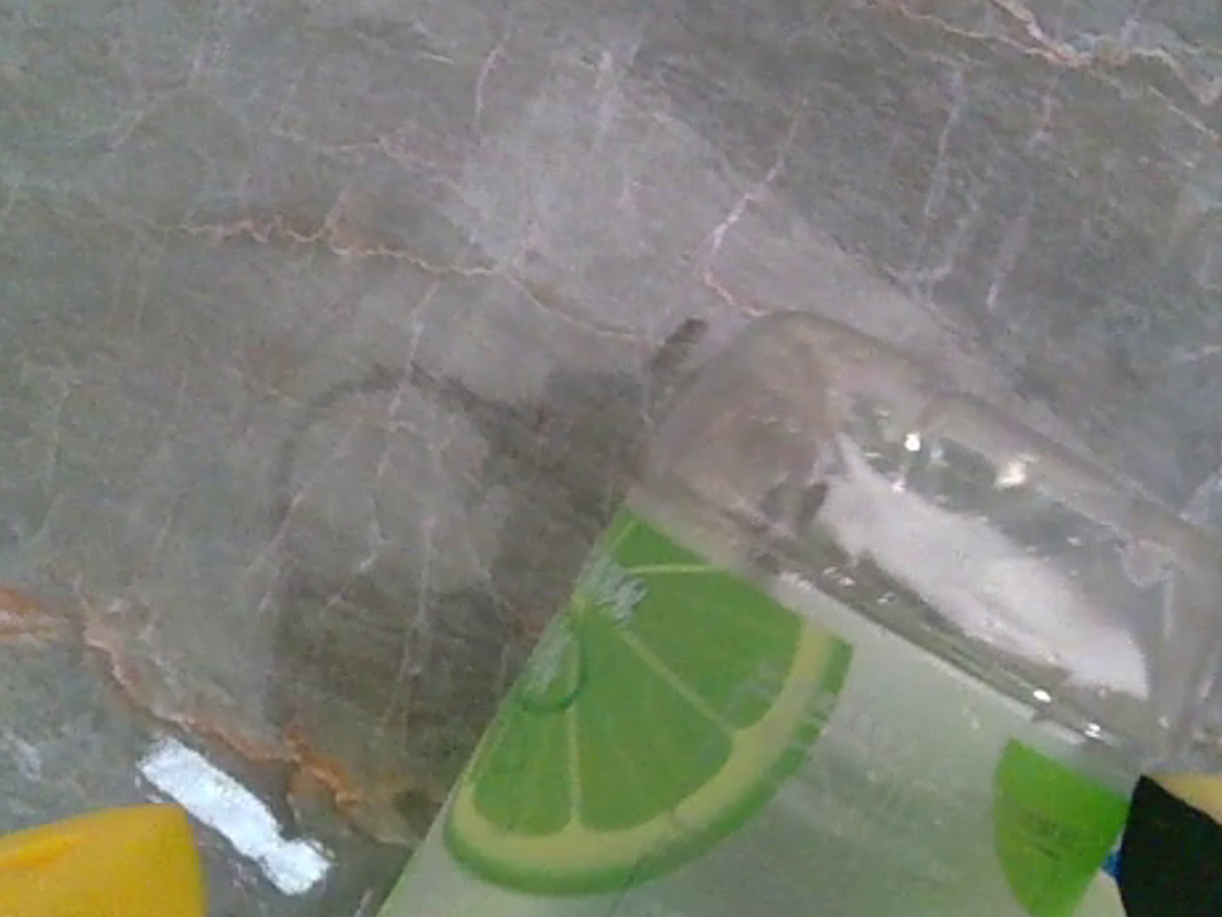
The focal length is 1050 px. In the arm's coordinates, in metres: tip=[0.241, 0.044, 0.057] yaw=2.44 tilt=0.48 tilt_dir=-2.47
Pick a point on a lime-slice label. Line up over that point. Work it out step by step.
Lime-slice label: pixel (788, 814)
Where the gripper would land: (654, 827)
Gap right in the image ≈ 0.012 m
Gap up in the image ≈ 0.001 m
Image right, in the arm's axes = (cos(yaw), sin(yaw)) = (cos(2.44), sin(2.44)) = (-0.764, 0.645)
Image up, in the arm's axes = (-sin(yaw), cos(yaw)) = (-0.645, -0.764)
Move = gap right × image right + gap up × image up = 0.012 × (-0.764, 0.645) + 0.001 × (-0.645, -0.764) = (-0.010, 0.007) m
Target = tip + move = (0.241, 0.044) + (-0.010, 0.007) = (0.231, 0.051) m
Distance to move = √((-0.010)² + 0.007²) = 0.012 m
Lined up to begin with (within 0.02 m)? 0.012 < 0.02, so yes
